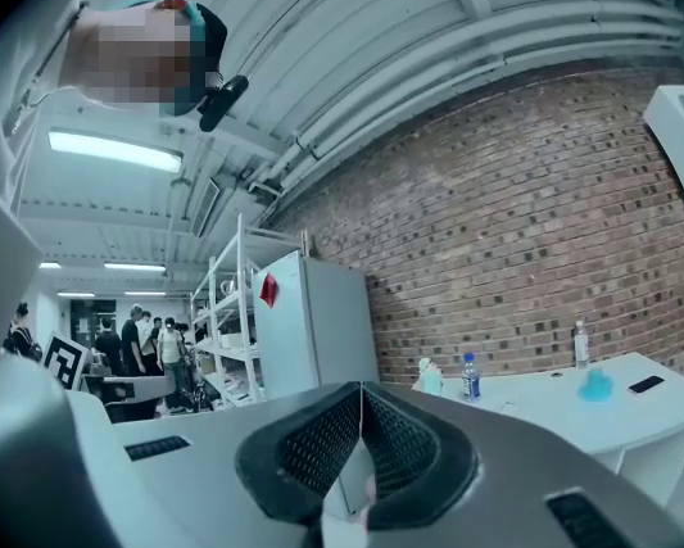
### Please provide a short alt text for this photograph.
A wide-angle gripper view shows an indoor workspace with overhead pipes, a white table and several people in the background.

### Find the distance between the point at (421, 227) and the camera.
Roughly 109.9 cm.

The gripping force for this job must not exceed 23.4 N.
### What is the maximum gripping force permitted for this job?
23.4 N

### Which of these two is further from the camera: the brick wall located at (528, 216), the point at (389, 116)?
I think the point at (389, 116).

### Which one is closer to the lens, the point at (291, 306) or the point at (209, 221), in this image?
The point at (291, 306), by the look of it.

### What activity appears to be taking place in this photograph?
A person wearing a head-mounted device appears to be operating or holding a gripper near a table, although the exact task is not clear.

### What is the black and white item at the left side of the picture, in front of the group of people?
It is a square marker panel printed with a black and white pattern.

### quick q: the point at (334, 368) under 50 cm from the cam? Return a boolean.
False

